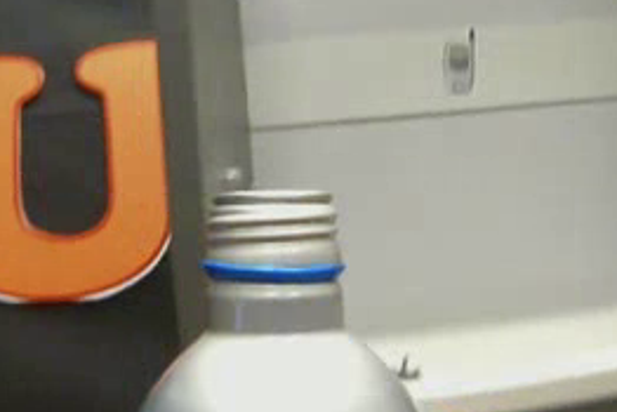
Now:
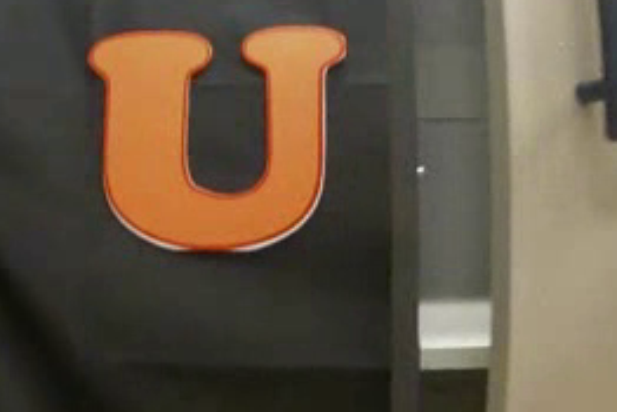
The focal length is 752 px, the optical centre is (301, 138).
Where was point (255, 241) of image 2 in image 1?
[100, 288]
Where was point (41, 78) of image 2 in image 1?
out of view
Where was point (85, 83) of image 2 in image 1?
out of view
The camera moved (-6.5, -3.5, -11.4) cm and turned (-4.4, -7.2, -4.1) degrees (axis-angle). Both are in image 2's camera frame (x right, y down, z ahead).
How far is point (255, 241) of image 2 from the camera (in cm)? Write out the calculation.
In image 1: (100, 288)
Lens distortion: too large to triangulate
Depth by eye: about 86.0 cm
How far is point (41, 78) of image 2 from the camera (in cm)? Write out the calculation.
In image 1: out of view, so can't triangulate
Depth by eye: about 90.8 cm
